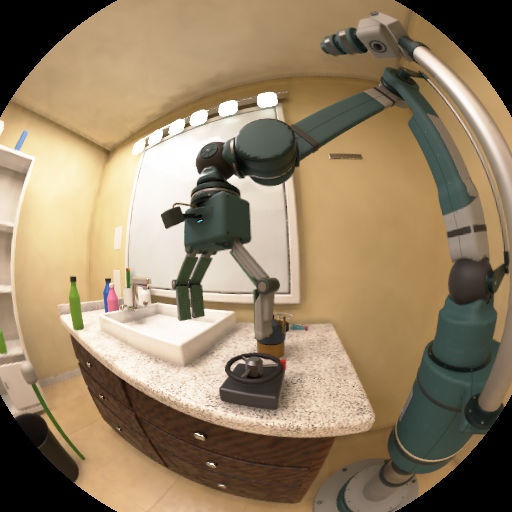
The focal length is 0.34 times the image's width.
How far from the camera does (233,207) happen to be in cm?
25.0

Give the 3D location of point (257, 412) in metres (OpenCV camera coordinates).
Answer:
(0.003, 0.294, 0.238)

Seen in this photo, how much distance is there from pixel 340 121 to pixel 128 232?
4.577ft

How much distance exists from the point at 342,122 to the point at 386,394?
130.8 centimetres

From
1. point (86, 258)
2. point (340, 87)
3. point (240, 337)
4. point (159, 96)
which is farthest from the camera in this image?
point (86, 258)

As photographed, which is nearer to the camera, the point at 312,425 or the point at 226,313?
the point at 312,425

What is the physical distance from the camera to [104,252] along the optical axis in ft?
4.024

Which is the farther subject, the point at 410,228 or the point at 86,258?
the point at 86,258

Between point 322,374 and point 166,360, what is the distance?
435 millimetres

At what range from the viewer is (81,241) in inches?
48.52

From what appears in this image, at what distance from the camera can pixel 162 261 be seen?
3.140 feet

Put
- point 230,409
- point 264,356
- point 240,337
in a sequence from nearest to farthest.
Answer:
point 230,409, point 264,356, point 240,337

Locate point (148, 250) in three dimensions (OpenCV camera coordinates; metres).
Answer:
(-0.701, -0.036, 0.996)

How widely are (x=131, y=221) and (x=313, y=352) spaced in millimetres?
1386

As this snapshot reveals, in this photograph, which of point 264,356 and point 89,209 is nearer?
point 264,356

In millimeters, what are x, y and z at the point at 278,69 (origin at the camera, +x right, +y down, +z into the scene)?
(177, -1465, 806)

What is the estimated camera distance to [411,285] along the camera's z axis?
64.1 centimetres

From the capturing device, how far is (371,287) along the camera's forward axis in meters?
0.704

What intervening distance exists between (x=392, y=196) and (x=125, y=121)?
7.828 feet

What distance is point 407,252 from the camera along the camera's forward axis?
0.659 m

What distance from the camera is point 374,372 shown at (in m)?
0.649

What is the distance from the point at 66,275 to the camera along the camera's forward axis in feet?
3.374

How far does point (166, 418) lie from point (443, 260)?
4.644 feet
